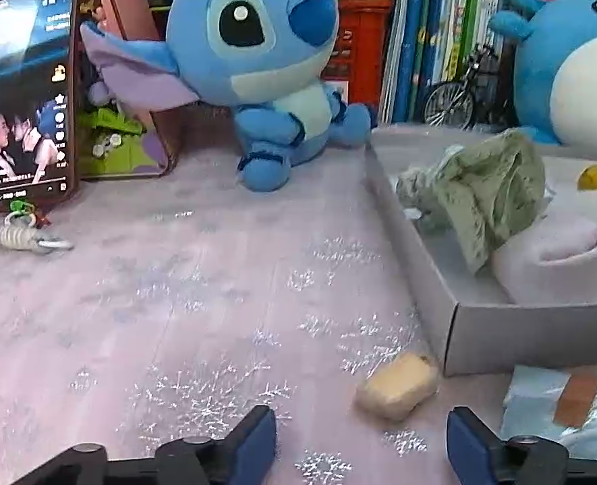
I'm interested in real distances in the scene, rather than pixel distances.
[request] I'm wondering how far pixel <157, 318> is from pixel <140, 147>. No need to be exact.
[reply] around 210 mm
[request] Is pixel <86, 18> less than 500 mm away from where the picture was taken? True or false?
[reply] true
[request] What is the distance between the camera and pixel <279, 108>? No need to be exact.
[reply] around 368 mm
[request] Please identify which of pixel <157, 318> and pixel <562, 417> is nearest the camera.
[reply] pixel <562, 417>
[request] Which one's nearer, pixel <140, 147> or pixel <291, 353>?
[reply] pixel <291, 353>
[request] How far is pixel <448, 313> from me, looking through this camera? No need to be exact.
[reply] around 180 mm
